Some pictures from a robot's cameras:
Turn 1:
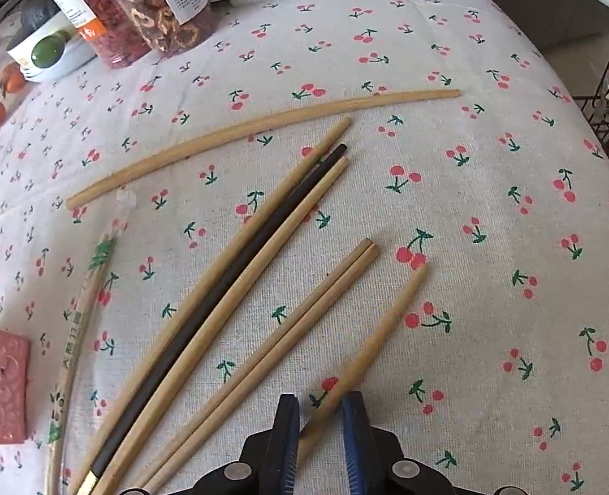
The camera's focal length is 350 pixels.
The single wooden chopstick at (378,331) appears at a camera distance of 0.125 meters.
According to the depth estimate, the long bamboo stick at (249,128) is 0.176 meters from the camera.
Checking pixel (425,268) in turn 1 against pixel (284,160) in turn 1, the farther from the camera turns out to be pixel (284,160) in turn 1.
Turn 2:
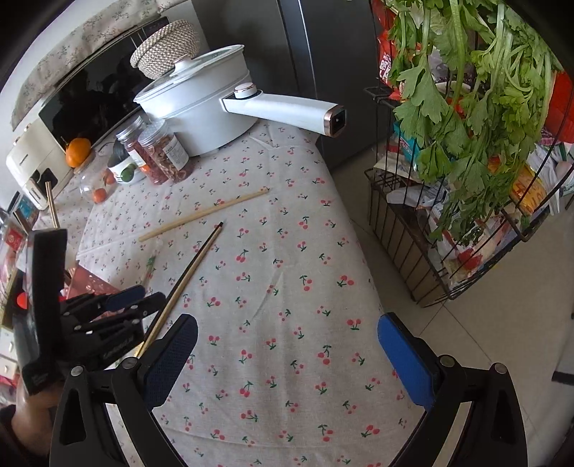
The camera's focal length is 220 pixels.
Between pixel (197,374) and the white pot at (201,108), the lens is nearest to pixel (197,374).
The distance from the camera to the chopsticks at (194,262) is 0.270 meters.
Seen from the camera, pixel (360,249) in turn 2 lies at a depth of 0.250 meters.
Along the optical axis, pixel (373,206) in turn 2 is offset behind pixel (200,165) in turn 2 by 0.085 meters.
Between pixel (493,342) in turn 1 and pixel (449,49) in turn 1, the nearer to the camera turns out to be pixel (493,342) in turn 1.
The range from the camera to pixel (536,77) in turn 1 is 0.161 meters.
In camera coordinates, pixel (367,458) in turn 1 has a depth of 0.073 meters.
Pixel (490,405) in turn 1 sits 0.104 meters from the camera.
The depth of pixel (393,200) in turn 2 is 0.355 meters.
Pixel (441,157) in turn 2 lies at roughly 0.117 meters from the camera.
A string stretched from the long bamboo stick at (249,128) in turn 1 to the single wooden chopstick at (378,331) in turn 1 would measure 0.122 meters.
